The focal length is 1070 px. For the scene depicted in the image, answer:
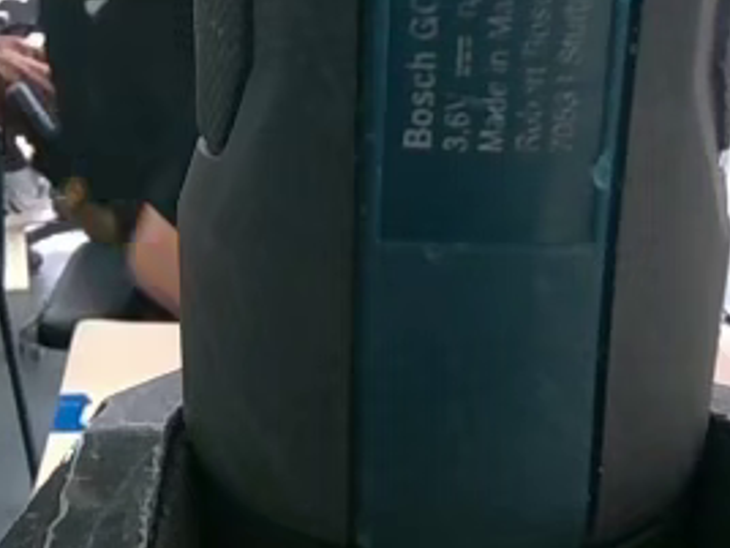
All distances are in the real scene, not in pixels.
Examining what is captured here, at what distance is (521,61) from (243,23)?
1.7 centimetres

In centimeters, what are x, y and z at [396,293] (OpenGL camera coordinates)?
(0.2, -0.1, -6.4)

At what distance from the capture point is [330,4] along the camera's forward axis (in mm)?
61

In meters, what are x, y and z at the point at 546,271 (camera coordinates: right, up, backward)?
(0.011, 0.000, -0.064)

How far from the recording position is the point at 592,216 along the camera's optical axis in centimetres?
6.4

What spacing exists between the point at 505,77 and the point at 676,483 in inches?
1.27

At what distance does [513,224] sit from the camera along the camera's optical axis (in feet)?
0.21

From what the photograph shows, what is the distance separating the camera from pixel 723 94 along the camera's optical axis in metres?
0.07

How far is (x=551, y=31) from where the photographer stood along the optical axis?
61 millimetres

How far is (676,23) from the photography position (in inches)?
2.46

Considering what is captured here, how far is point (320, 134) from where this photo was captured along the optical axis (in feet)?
0.21

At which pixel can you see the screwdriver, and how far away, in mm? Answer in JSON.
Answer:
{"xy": [464, 181], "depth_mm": 62}

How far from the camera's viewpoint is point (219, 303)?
7.1 centimetres
